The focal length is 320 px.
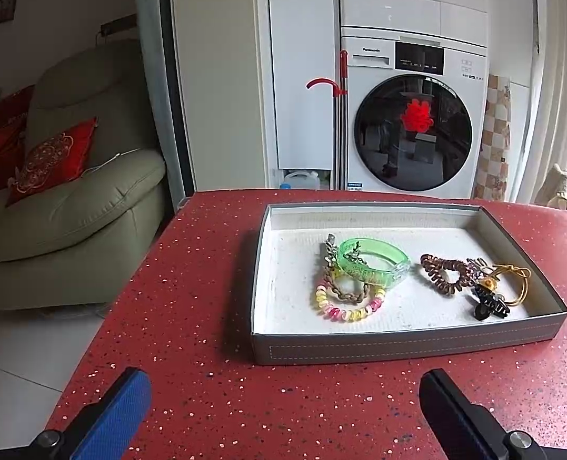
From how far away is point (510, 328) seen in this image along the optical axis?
213 millimetres

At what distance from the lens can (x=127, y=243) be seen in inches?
34.83

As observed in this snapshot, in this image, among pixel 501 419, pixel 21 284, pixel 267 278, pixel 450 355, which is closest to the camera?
pixel 501 419

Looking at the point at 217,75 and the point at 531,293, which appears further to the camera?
the point at 217,75

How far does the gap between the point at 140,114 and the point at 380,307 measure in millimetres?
1282

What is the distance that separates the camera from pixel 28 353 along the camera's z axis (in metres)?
0.886

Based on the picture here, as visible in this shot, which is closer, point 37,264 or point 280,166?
point 37,264

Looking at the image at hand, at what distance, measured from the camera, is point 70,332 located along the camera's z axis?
982 mm

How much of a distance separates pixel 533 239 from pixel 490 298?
0.731 feet

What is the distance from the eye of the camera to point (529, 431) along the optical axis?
6.04 inches

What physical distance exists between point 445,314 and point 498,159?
4.360 feet

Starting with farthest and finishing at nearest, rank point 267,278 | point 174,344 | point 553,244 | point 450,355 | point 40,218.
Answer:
point 40,218 > point 553,244 > point 267,278 > point 174,344 > point 450,355

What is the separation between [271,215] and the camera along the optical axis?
40.4 centimetres

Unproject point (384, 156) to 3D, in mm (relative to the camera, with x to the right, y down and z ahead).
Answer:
(408, -307, 1264)

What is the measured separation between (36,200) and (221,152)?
670 millimetres

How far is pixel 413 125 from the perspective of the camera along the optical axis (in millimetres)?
1179

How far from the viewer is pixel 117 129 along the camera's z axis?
47.63 inches

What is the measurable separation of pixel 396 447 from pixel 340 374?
0.240ft

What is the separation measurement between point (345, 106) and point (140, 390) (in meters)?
1.062

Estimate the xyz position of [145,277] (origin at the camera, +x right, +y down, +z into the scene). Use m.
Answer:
(-0.160, 0.052, 0.349)

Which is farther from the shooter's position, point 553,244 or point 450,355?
point 553,244

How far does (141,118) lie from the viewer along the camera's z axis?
3.952 ft

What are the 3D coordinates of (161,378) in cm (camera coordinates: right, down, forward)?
(-9.9, 11.7, 22.9)
